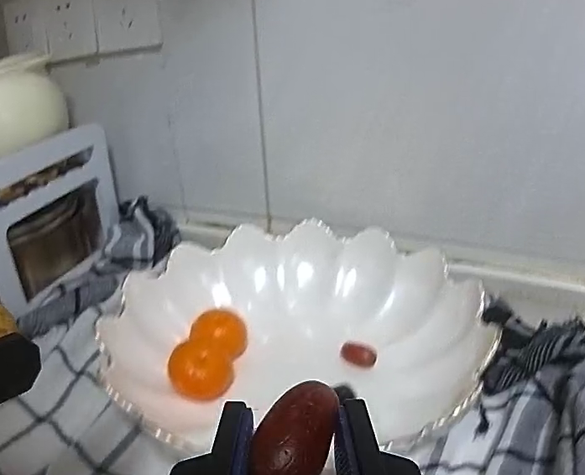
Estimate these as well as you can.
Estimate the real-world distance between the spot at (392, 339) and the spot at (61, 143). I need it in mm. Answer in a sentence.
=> I get 370 millimeters.
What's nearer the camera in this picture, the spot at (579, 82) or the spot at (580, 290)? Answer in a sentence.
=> The spot at (579, 82) is closest.
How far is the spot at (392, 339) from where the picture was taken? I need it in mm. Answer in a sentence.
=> That's 417 millimeters.
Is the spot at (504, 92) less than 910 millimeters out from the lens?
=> yes
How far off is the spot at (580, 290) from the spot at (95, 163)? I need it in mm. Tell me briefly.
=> About 505 millimeters apart.
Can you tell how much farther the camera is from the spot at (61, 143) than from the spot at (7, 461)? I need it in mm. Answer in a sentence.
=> My estimate is 170 millimeters.
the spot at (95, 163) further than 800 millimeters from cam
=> no
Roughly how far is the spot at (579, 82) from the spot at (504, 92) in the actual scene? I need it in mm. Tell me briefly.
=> approx 64 millimeters
